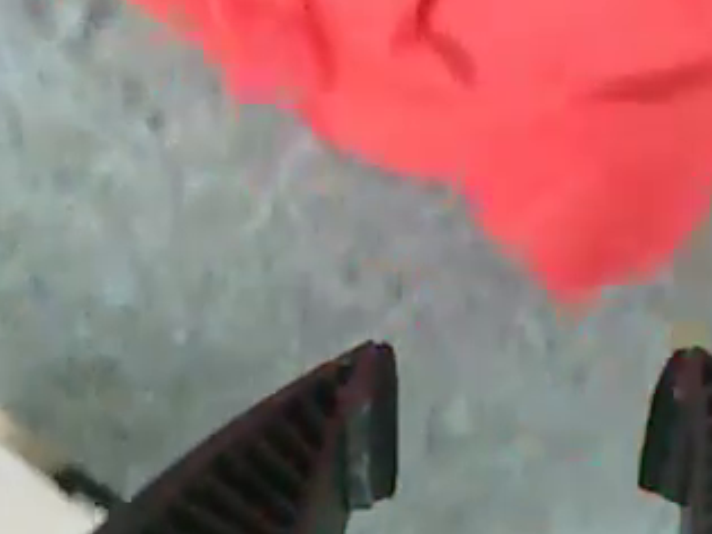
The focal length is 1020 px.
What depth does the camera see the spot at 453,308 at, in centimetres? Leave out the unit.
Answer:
24.4
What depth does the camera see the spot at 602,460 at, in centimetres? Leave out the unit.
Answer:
26.0
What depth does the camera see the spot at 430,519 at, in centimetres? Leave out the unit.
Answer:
26.7
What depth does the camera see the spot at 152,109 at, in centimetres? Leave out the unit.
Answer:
22.8
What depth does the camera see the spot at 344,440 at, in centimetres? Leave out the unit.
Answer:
11.9
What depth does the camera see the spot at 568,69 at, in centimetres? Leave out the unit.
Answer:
21.5
